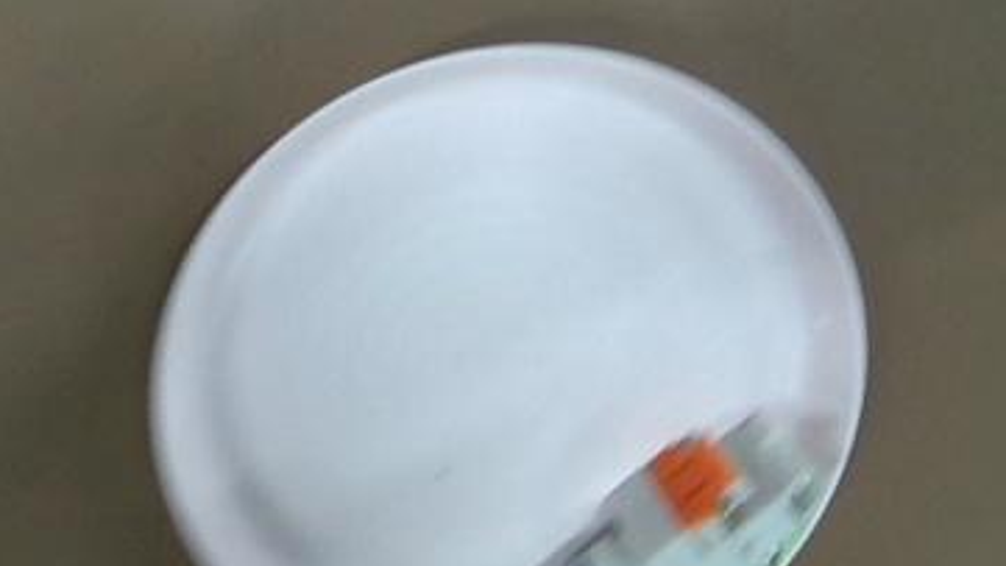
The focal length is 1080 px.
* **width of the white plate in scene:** 18.2cm
